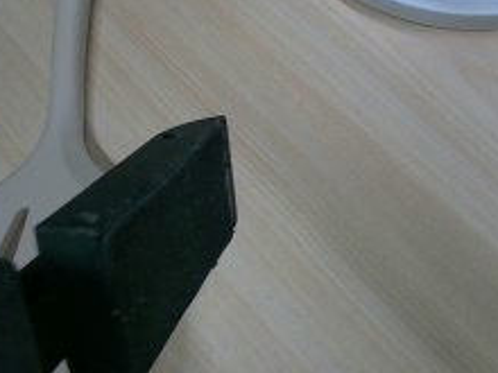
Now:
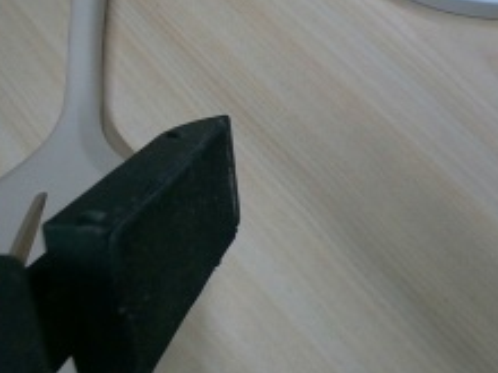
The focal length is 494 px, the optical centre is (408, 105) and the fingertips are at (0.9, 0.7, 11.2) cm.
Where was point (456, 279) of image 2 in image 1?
[431, 282]
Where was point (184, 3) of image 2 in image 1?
[165, 21]
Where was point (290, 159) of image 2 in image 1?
[269, 170]
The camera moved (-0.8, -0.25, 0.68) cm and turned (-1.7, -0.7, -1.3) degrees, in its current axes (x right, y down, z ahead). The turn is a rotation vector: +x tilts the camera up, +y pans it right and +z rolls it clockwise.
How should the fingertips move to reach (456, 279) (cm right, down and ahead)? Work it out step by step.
Match in image 1: (431, 282)
Lens distortion: small
With the camera's turn undone = (431, 282) rotated by (1.7, 0.7, 1.3) degrees = (433, 266)
Disparity in x = 433 - 456 = -23 px
Pixels from centre = 433 - 408 = 25 px
Depth = (focal length * move right - pixels from centre * move ahead) / disparity = (494 * (-0.8) - 25 * 0.68) / (-23) = (-395.2 - 17) / (-23) = -412.2 / (-23) = 17.9 cm
Right of the camera = (x - centre x) * depth / focal length = (456 - 408) * 17.9 / 494 = 1.7 cm
Down from the camera = (y - centre y) * depth / focal length = (279 - 105) * 17.9 / 494 = 6.3 cm
From the fingertips = (right, down, depth) - fingertips = (1.7, 6.3, 17.9) - (0.9, 0.7, 11.2) = (0.8, 5.6, 6.7) cm
If I closed now, would that point be between the fingertips? no
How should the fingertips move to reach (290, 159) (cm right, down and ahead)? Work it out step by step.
Match in image 1: (269, 170)
Lens distortion: small
With the camera's turn undone = (269, 170) rotated by (1.7, 0.7, 1.3) degrees = (275, 152)
Disparity in x = 275 - 290 = -15 px
Pixels from centre = 275 - 408 = -133 px
Depth = (focal length * move right - pixels from centre * move ahead) / disparity = (494 * (-0.8) - (-133) * 0.68) / (-15) = (-395.2 - (-90.44)) / (-15) = -304.76 / (-15) = 20.3 cm
Right of the camera = (x - centre x) * depth / focal length = (290 - 408) * 20.3 / 494 = -4.8 cm
Down from the camera = (y - centre y) * depth / focal length = (159 - 105) * 20.3 / 494 = 2.2 cm
From the fingertips = (right, down, depth) - fingertips = (-4.8, 2.2, 20.3) - (0.9, 0.7, 11.2) = (-5.7, 1.5, 9.1) cm
If I closed now, would that point be between the fingertips? no
